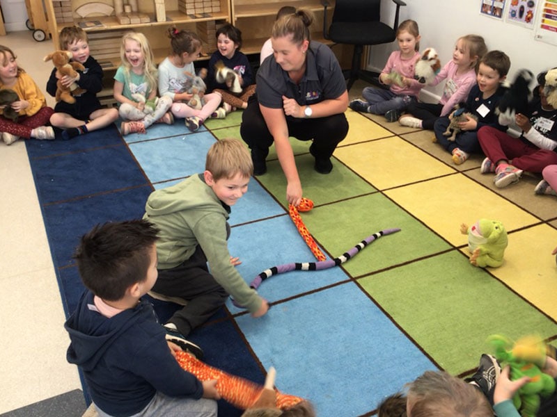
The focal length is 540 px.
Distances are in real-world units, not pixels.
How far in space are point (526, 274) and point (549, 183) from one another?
0.85 metres

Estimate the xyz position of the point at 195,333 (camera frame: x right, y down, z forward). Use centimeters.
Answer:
(-32, 48, 208)

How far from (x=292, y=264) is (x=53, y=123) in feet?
7.50

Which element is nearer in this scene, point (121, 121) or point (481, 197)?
point (481, 197)

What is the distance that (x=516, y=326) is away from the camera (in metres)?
2.09

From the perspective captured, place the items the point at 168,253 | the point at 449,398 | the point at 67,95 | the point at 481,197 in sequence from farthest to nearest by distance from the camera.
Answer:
the point at 67,95
the point at 481,197
the point at 168,253
the point at 449,398

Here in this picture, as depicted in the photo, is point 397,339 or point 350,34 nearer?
point 397,339

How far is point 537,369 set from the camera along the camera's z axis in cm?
128

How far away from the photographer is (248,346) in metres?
2.02

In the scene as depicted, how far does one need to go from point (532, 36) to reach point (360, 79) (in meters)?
1.69

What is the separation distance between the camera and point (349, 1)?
14.7ft

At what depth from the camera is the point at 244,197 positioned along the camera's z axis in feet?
9.99

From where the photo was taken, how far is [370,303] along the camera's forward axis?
2216mm

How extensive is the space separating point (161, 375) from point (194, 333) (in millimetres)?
671

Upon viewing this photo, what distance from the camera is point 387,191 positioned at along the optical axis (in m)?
3.06

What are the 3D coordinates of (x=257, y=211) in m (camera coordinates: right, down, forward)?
(-0.11, 0.02, 2.88)

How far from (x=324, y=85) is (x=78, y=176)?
5.07 ft

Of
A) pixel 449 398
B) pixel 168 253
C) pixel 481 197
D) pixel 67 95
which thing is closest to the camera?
pixel 449 398

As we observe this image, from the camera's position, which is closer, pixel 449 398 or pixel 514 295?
pixel 449 398

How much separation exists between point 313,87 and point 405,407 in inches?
79.7

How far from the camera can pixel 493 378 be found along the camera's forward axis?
1542 millimetres

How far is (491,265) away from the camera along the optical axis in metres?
2.40

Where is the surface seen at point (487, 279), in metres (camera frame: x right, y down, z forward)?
(0.91, 0.31, 2.35)
